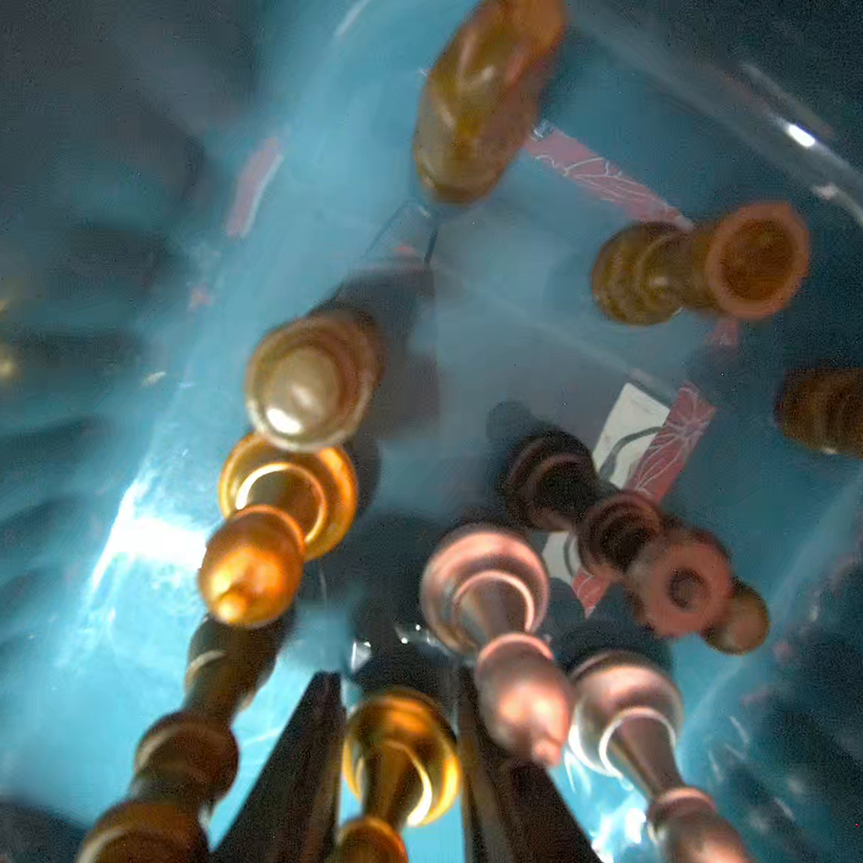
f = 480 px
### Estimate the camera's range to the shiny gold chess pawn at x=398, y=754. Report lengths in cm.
9.5

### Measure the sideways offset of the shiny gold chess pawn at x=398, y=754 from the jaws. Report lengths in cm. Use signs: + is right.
-0.1

